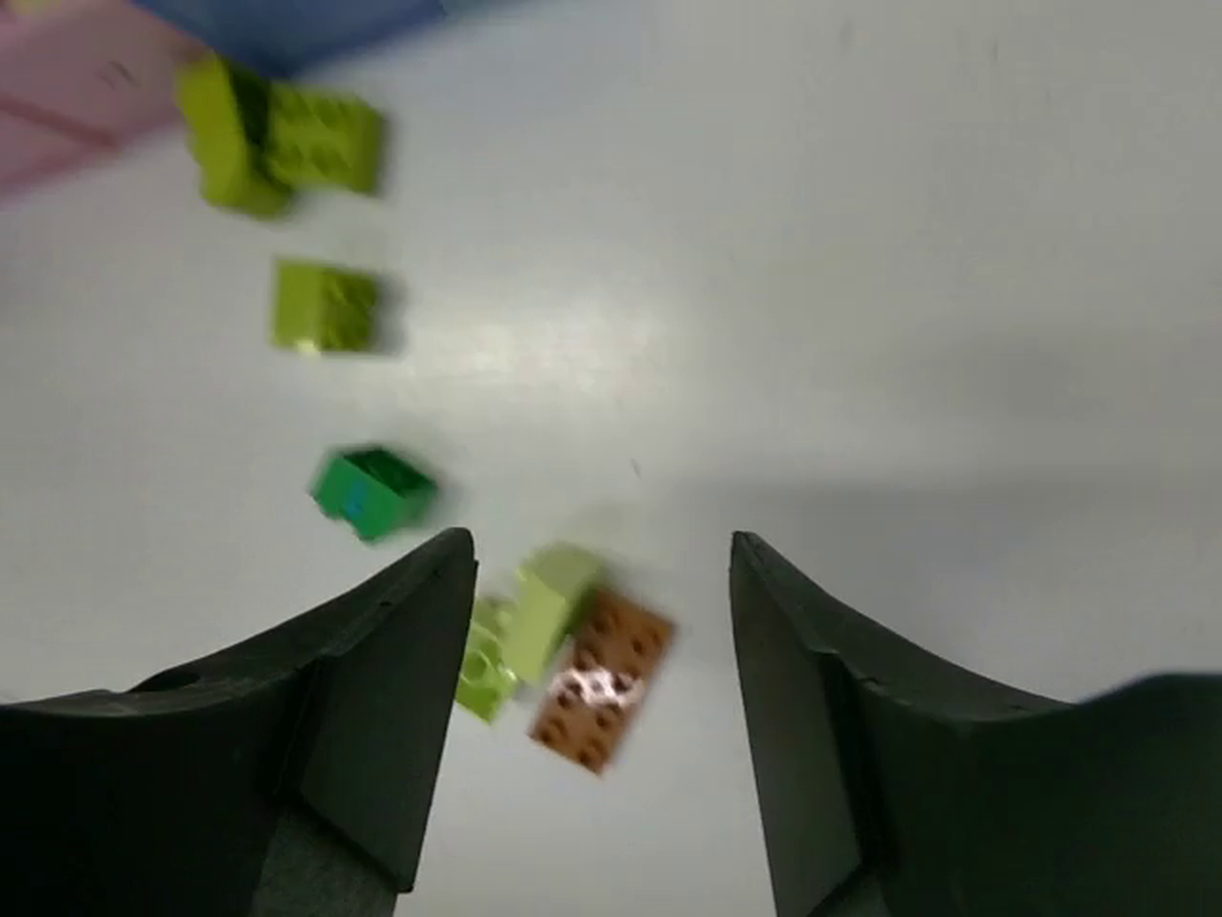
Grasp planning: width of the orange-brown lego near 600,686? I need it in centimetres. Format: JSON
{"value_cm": 3.1}

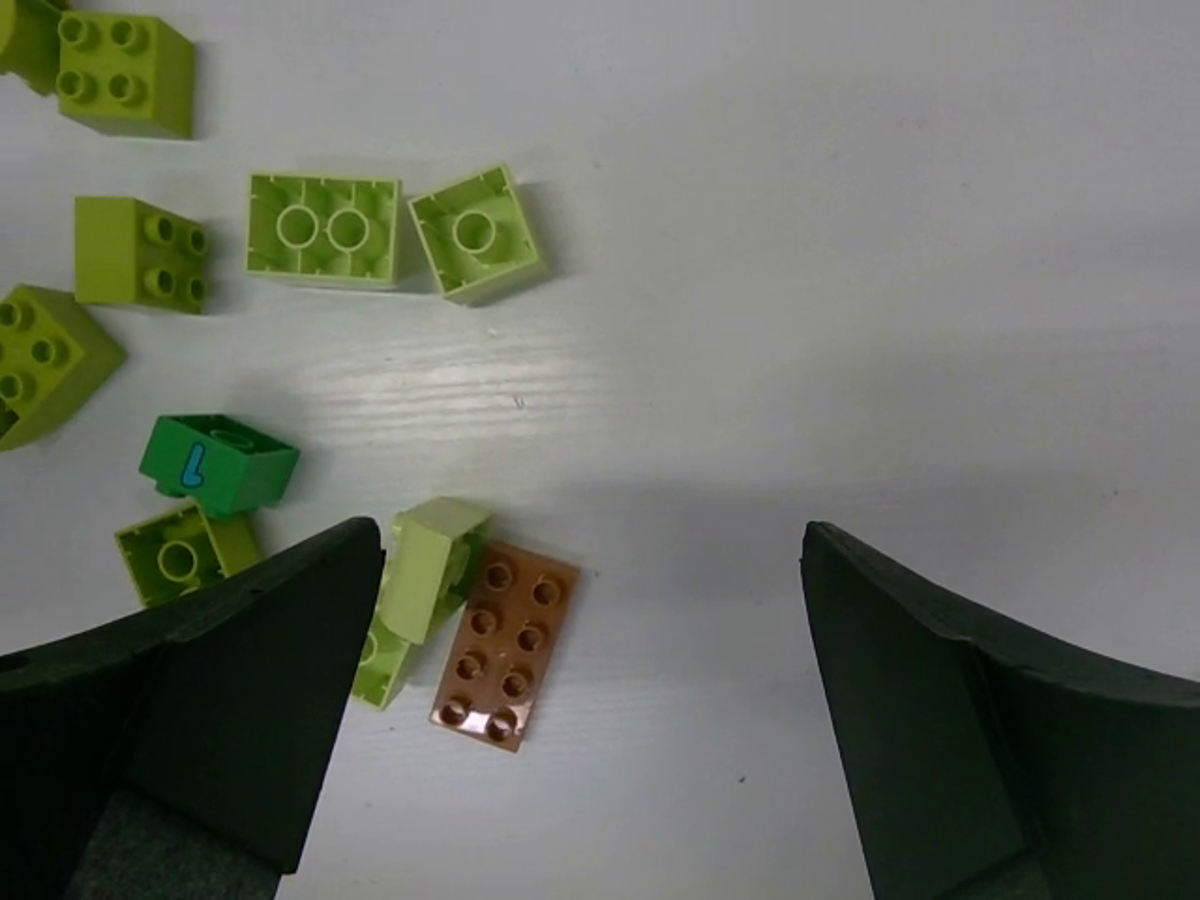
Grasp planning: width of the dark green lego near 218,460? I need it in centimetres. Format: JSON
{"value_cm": 4.2}

